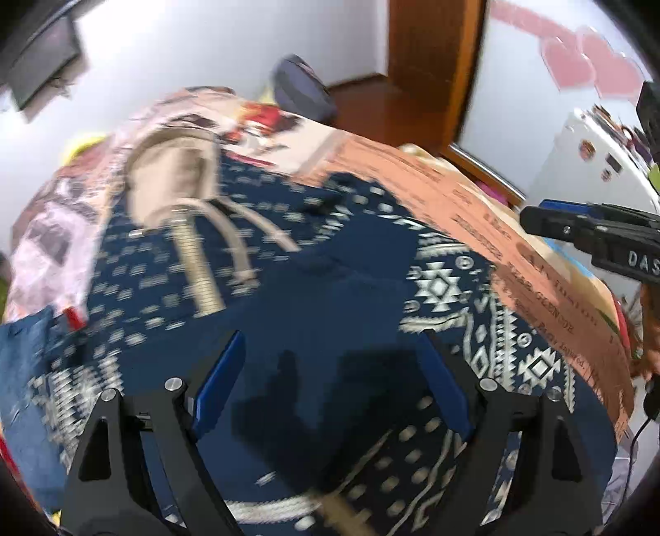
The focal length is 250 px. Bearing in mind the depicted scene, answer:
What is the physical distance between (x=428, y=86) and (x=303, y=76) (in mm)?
896

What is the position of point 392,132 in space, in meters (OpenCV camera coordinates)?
(0.335, -0.718, 1.212)

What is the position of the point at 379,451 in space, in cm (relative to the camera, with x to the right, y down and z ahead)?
(3.1, 11.8, 12.7)

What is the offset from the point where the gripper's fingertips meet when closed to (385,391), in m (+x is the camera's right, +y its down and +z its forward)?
(0.037, 0.050, 0.023)

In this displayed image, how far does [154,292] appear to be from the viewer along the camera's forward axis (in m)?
0.19

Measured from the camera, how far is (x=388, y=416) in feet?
0.47

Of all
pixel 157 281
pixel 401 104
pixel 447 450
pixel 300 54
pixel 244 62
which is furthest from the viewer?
pixel 401 104

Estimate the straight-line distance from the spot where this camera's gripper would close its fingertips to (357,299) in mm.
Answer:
67

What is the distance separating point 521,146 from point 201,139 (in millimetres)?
1056

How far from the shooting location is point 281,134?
15.48 inches

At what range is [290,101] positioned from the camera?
1.12 m

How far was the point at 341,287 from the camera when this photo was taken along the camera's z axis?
200 millimetres

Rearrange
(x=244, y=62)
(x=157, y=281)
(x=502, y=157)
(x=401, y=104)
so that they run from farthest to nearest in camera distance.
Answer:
(x=401, y=104) → (x=244, y=62) → (x=502, y=157) → (x=157, y=281)

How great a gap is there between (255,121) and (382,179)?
11.84 inches

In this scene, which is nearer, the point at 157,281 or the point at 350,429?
the point at 350,429

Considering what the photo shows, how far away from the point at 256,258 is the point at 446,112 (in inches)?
68.96

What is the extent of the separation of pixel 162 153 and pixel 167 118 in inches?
6.55

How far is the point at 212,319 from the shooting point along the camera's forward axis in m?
0.19

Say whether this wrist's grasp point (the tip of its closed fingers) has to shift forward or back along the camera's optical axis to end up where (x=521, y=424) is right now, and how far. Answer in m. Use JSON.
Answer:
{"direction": "back", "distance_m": 0.079}

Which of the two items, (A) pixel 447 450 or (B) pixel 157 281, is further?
(B) pixel 157 281

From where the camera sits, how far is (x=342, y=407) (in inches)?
5.85

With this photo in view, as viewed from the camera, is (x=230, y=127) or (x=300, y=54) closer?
(x=230, y=127)

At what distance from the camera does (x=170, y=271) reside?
19.0cm

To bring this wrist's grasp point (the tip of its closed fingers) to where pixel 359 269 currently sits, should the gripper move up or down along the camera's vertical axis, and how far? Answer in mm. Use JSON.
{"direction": "up", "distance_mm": 32}

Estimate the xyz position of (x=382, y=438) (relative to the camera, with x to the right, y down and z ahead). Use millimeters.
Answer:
(33, 111, 134)

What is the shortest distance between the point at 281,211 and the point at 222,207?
0.189 feet

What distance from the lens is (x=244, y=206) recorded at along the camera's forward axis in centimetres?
24.2
